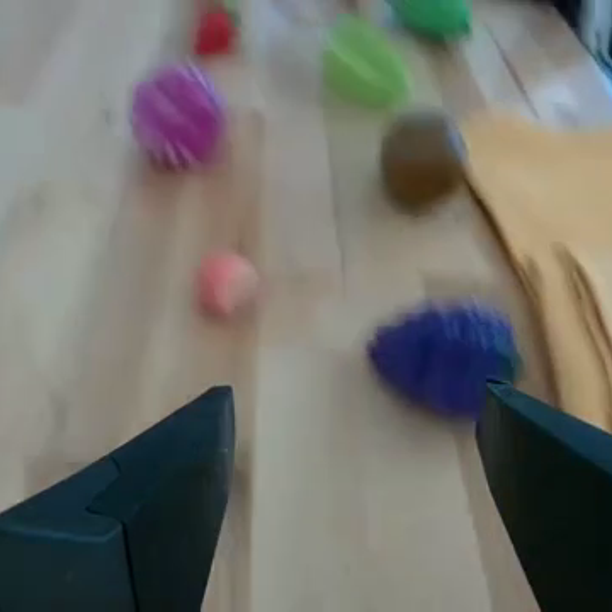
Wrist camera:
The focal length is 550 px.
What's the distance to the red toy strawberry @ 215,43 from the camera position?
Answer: Around 41.7 cm.
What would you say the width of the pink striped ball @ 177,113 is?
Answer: Around 5.1 cm, I'd say.
